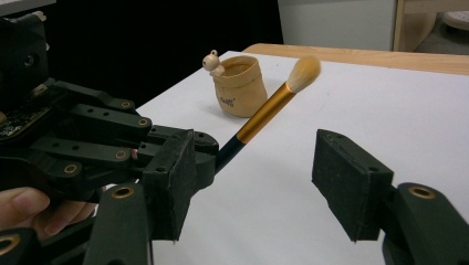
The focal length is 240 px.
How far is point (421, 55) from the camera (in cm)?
40.9
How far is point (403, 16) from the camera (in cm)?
119.7
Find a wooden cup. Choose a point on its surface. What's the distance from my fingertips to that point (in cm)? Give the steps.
Where the fingertips would meet: at (253, 146), depth ~ 11.2 cm
Wooden cup: at (240, 88), depth ~ 35.3 cm
Forward = object depth - fingertip depth = 35.3 - 11.2 = 24.1 cm
Right of the fingertips ~ 0.1 cm
Down from the fingertips ~ -7.0 cm
Straight-line distance = sqrt(forward**2 + right**2 + down**2) = sqrt(24.1**2 + 0.1**2 + (-7.0)**2) = 25.1 cm
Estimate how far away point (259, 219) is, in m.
0.242
